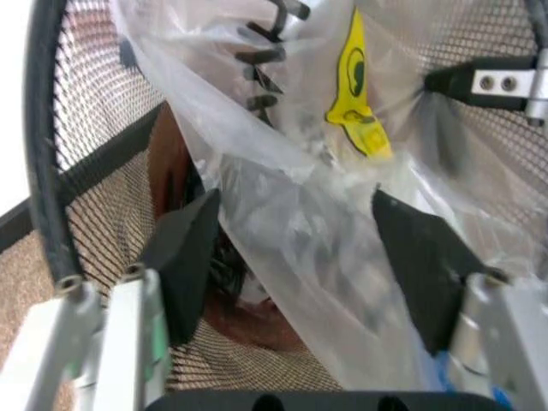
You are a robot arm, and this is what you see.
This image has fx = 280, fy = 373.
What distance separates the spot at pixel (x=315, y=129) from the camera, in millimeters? Maybe 179 millimeters.
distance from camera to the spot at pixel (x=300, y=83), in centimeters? Close to 16.7 centimeters.
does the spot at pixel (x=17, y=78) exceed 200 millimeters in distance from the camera yes
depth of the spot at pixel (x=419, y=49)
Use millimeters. 188 millimeters, roughly.
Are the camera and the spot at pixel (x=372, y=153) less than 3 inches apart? no
